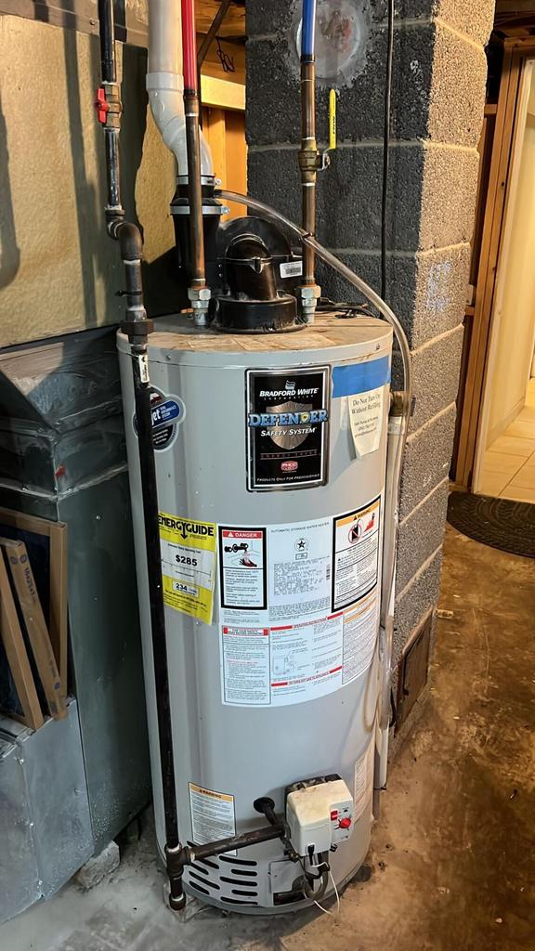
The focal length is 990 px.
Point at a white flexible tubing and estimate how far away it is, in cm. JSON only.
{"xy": [395, 462], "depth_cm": 208.4}
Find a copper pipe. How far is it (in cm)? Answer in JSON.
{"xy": [308, 159], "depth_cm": 195.7}
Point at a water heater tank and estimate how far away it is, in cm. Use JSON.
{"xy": [266, 585], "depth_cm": 183.5}
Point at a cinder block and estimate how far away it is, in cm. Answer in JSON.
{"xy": [351, 95], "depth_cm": 213.4}
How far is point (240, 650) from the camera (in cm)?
188.6
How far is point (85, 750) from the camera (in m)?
2.16
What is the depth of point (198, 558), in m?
1.84
